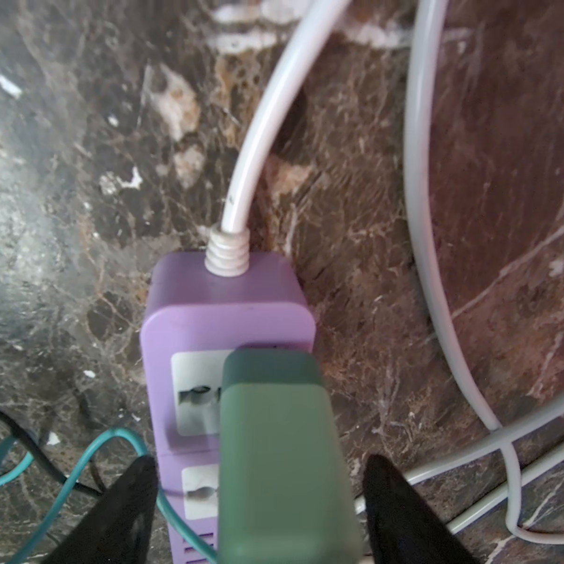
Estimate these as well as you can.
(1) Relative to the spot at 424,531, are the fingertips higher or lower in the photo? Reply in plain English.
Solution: The fingertips are higher in the photo.
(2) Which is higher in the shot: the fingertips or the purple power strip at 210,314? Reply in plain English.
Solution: In the shot, the purple power strip at 210,314 appears higher than the fingertips.
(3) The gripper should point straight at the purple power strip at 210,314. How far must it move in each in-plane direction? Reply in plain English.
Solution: The alignment correction needed for the purple power strip at 210,314 in the gripper's own frame is 1.3 cm left and 4.5 cm up.
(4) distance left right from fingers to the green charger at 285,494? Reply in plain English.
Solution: Compared with the fingertips, the green charger at 285,494 sits off to the side by 0.5 cm right.
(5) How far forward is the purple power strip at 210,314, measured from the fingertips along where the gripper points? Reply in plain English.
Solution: Along where the gripper points, the separation between its tips and the purple power strip at 210,314 is 0.9 cm.
